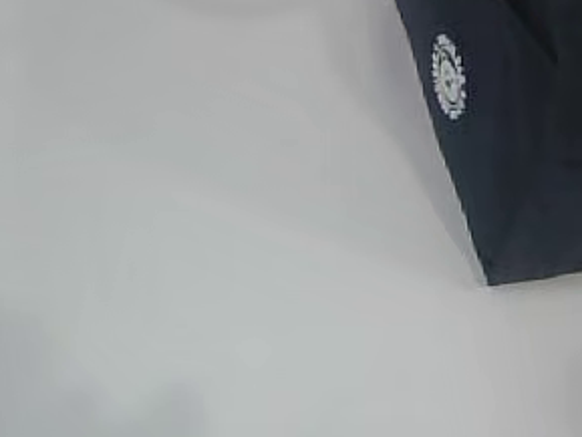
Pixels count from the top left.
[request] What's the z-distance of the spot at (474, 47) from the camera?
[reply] Roughly 15 inches.
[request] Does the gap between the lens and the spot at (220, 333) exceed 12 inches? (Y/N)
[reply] Y.
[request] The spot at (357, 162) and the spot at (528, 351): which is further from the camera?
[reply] The spot at (357, 162).
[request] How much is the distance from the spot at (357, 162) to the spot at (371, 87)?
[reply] Roughly 2 inches.
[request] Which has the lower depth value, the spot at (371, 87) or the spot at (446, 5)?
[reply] The spot at (446, 5).
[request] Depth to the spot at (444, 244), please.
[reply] Roughly 17 inches.
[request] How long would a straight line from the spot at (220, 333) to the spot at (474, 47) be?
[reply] Roughly 6 inches.
